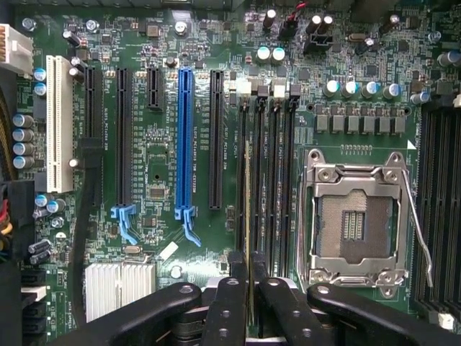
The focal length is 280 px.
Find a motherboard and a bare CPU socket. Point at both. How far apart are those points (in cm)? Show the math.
Motherboard: pixel (166, 100), depth ≈ 19.1 cm
Bare CPU socket: pixel (356, 223), depth ≈ 19.4 cm
Gap in the image plane ≈ 15.5 cm
Depth gap = 19.4 - 19.1 = 0.3 cm
Straight-line distance = sqrt(gap in the image plane^2 + depth gap^2) = sqrt(15.5^2 + 0.3^2) = 15.5 cm
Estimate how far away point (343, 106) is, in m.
0.192
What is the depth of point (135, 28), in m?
0.188
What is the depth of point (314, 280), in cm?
19.3
